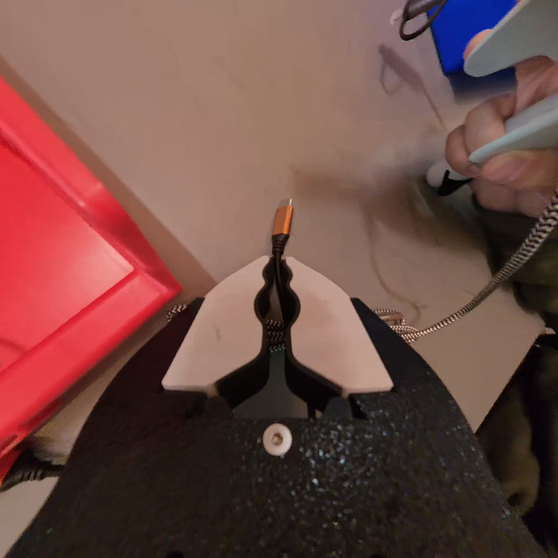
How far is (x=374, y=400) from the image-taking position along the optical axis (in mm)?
60

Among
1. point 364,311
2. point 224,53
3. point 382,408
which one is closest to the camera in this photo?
point 382,408

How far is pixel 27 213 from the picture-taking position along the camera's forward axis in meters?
0.11

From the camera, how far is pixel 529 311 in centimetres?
24.0

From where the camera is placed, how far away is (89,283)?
0.12 meters

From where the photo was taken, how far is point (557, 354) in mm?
277

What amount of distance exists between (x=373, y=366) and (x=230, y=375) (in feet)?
0.14

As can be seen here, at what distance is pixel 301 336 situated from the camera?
7.8 cm

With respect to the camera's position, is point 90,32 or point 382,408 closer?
point 382,408

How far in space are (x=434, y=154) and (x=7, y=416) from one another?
0.982 feet

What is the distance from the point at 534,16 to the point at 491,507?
173 millimetres

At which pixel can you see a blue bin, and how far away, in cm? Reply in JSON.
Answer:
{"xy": [447, 54], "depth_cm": 20.6}

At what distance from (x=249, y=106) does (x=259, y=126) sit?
0.044 ft

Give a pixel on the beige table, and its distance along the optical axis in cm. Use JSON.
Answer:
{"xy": [211, 105], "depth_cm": 14.5}

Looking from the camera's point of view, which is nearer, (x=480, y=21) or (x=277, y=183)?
(x=277, y=183)

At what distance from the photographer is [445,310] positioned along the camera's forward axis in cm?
20.2

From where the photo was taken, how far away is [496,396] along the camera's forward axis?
0.716 feet

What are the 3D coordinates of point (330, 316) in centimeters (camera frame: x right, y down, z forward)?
(1.9, 1.4, 8.6)

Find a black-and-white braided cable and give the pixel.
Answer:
(274, 332)

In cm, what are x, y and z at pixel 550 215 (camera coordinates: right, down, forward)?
(8.0, -1.9, 6.9)
